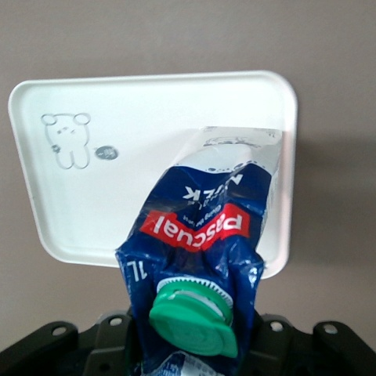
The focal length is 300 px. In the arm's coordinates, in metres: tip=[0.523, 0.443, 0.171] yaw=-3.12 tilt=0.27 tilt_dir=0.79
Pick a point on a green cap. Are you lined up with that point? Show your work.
Green cap: pixel (193, 318)
Where the gripper would land: (194, 299)
Offset right in the image ~ 0.014 m
Offset up in the image ~ 0.032 m (as if seen from straight overhead; perspective puts the point's pixel below the landing spot)
Image right, in the arm's axes = (cos(yaw), sin(yaw)) = (cos(-3.12), sin(-3.12)) = (-1.000, -0.022)
Image up, in the arm's axes = (-sin(yaw), cos(yaw)) = (0.022, -1.000)
Move = offset right * image right + offset up * image up = 0.014 * (-1.000, -0.022) + 0.032 * (0.022, -1.000) = (-0.013, -0.032) m
New position = tip + move = (0.523, 0.443) + (-0.013, -0.032) = (0.510, 0.411) m
Length of the move = sqrt((-0.013)**2 + (-0.032)**2) = 0.035 m
Lined up (within 0.02 m)? 0.035 >= 0.02, so no
